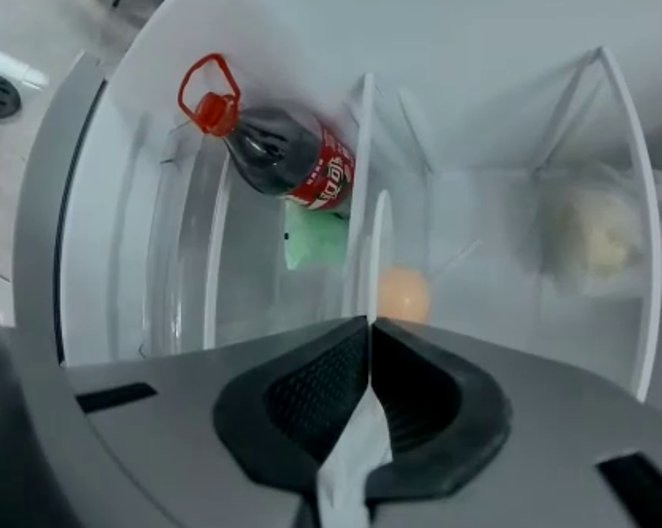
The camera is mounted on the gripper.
Between pixel (x=421, y=3) and pixel (x=311, y=218), the one closer to the camera is pixel (x=421, y=3).
The camera sees pixel (x=499, y=119) at a depth of 19.2 centimetres.
Behind pixel (x=497, y=127), at a greater camera distance, sits pixel (x=416, y=229), by 20.1 centimetres.
The depth of pixel (x=459, y=148) is 27.9 centimetres.
The distance of pixel (x=421, y=3) from pixel (x=311, y=218) is about 28.3 centimetres.
The camera sees pixel (x=289, y=168) at a depth of 23.0 centimetres.
The Euclidean distance from pixel (x=499, y=119) to pixel (x=459, y=148) measures 8.7 centimetres.
